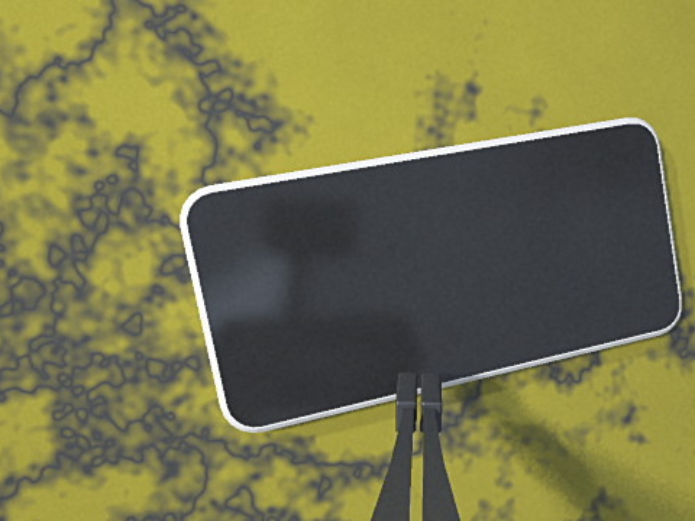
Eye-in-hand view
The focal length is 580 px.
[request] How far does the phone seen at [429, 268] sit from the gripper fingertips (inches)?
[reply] About 1.3 inches.
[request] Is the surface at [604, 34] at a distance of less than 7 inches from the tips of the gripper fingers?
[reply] yes
